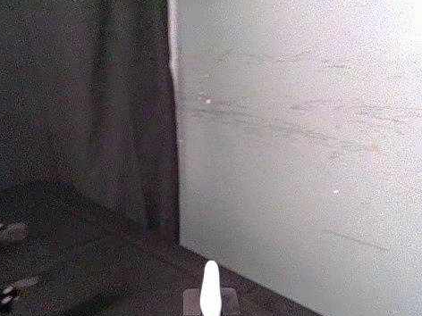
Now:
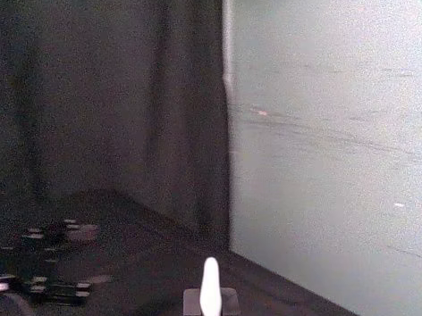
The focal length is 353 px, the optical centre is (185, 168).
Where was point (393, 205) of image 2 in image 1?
[331, 192]
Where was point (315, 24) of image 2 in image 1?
[257, 12]
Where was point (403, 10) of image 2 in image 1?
[339, 2]
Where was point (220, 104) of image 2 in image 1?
[165, 92]
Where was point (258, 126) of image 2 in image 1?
[204, 114]
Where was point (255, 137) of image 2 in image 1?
[201, 126]
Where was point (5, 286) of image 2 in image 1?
out of view
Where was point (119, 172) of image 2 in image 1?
[60, 163]
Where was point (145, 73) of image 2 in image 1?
[85, 58]
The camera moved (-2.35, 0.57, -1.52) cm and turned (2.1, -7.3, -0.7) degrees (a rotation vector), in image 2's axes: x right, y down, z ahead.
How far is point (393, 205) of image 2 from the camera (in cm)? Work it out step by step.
In image 1: (331, 192)
Lens distortion: small
With the camera's turn undone = (331, 192) rotated by (-2.1, 7.3, 0.7) degrees = (387, 209)
Disparity in x = 387 − 393 = -6 px, too small to triangulate
Depth ≈ 67.4 cm
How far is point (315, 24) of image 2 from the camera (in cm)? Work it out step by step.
In image 1: (257, 12)
Lens distortion: small
With the camera's turn undone = (257, 12) rotated by (-2.1, 7.3, 0.7) degrees = (306, 23)
Disparity in x = 306 − 315 = -9 px, too small to triangulate
Depth ≈ 70.8 cm
